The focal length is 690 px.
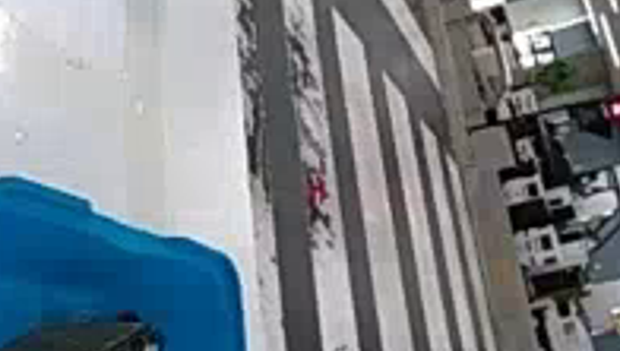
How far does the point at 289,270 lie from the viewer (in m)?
2.636

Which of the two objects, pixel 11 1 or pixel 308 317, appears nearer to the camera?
pixel 11 1

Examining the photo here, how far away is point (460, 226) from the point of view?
6.185 meters

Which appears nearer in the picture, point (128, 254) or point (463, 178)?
point (128, 254)

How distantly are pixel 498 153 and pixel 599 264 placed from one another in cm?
270.4

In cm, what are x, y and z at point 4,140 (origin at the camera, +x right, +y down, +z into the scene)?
(-19.3, -2.3, 46.4)

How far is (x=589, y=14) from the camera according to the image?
710.9cm

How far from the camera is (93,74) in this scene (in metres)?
0.561

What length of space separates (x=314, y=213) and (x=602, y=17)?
5422 mm

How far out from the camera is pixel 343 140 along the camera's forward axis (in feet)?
11.794

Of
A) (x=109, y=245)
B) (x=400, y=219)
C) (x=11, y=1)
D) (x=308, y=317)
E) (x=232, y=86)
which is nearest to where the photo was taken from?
(x=109, y=245)

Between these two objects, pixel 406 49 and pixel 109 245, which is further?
pixel 406 49

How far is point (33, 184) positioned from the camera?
0.367 m

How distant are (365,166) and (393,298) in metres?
0.744

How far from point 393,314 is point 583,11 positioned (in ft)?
16.331

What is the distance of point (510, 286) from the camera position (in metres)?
7.162

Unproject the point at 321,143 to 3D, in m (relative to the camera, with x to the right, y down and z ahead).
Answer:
(0.063, -0.154, 3.299)

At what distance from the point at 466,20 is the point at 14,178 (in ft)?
25.145

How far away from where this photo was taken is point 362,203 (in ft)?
11.974

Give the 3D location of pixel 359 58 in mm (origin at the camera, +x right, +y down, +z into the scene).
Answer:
(319, -740, 4296)

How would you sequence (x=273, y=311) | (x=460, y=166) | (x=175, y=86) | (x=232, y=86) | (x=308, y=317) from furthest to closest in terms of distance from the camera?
(x=460, y=166) > (x=308, y=317) > (x=273, y=311) > (x=232, y=86) > (x=175, y=86)

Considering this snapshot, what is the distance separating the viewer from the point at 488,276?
22.577 ft

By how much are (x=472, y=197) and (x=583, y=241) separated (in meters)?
2.431
